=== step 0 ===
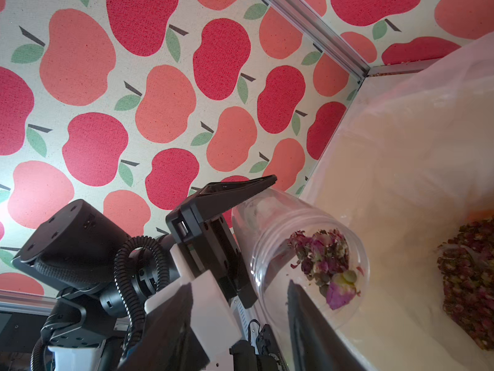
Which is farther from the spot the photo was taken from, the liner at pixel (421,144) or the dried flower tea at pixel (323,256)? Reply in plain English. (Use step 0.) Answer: The liner sits farther back.
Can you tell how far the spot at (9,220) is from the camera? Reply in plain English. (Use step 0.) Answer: Its depth is about 20.6 inches.
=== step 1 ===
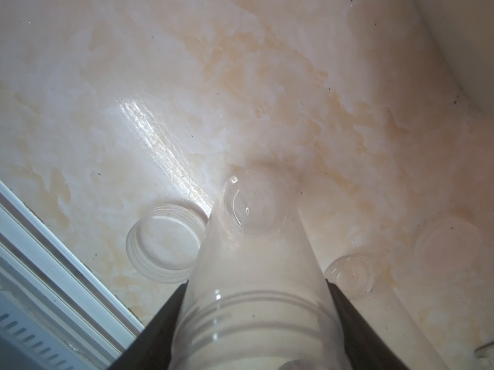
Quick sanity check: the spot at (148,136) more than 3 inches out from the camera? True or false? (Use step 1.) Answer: true
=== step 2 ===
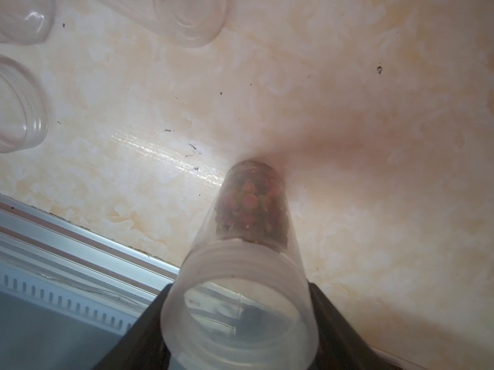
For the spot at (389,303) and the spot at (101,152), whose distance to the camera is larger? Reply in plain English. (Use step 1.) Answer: My answer is the spot at (389,303).
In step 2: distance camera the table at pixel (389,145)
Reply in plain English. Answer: It's roughly 6.5 inches from the lens.
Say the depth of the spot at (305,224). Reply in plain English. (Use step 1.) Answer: 7.5 inches or so.
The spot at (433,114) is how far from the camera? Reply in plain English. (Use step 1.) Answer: Roughly 6.2 inches from the viewpoint.
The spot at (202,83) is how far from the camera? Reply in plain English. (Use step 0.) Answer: Maybe 21.1 inches.
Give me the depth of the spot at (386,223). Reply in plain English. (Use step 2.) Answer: Roughly 7.4 inches.
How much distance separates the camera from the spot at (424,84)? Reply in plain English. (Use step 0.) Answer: Maybe 7.1 inches.
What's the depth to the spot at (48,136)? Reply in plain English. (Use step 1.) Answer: Depth: 6.6 inches.
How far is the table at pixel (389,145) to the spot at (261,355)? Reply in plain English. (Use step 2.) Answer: It comes to 6.4 inches.
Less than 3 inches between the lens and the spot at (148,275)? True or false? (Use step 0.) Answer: false
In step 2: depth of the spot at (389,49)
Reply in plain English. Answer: I'd estimate 5.6 inches.
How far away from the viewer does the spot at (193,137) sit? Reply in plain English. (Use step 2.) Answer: The camera is 6.7 inches from the spot at (193,137).
